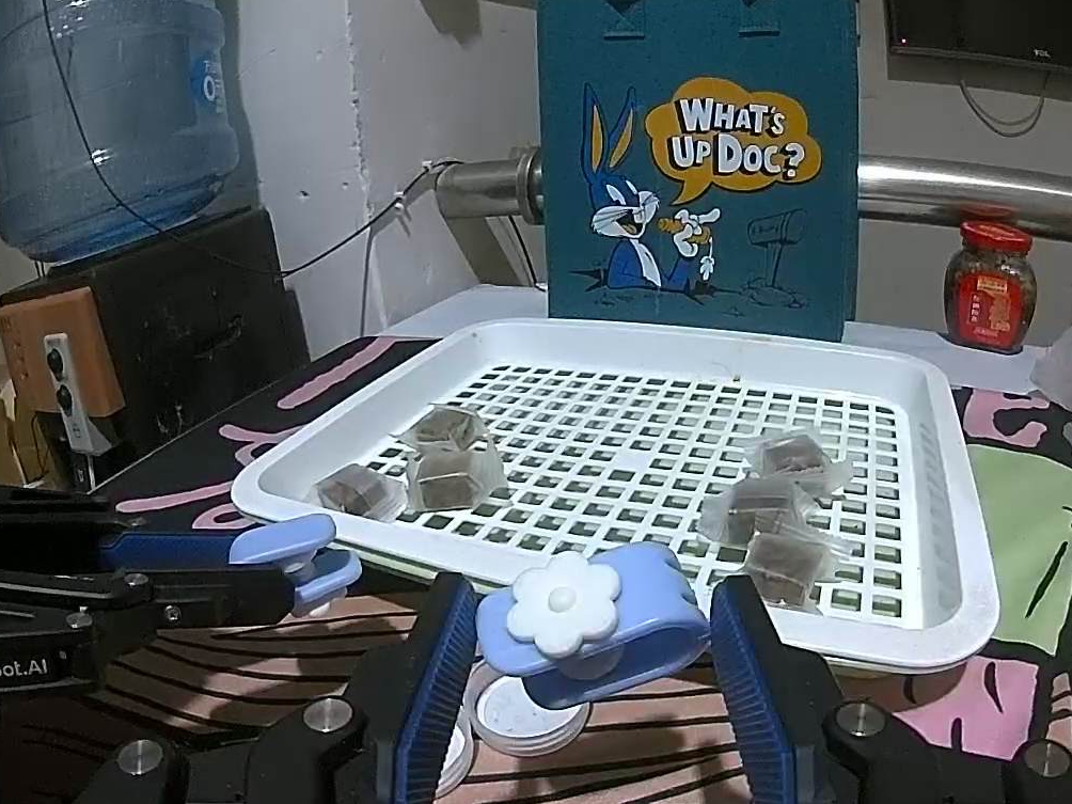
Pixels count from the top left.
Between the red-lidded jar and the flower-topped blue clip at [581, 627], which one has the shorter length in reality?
the flower-topped blue clip
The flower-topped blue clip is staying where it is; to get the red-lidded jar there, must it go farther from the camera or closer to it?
closer
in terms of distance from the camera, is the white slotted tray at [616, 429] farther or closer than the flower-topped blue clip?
farther
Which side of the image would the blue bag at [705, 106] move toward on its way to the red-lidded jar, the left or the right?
right
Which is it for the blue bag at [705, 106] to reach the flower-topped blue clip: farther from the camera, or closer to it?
closer
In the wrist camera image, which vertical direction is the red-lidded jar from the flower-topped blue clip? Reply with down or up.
up
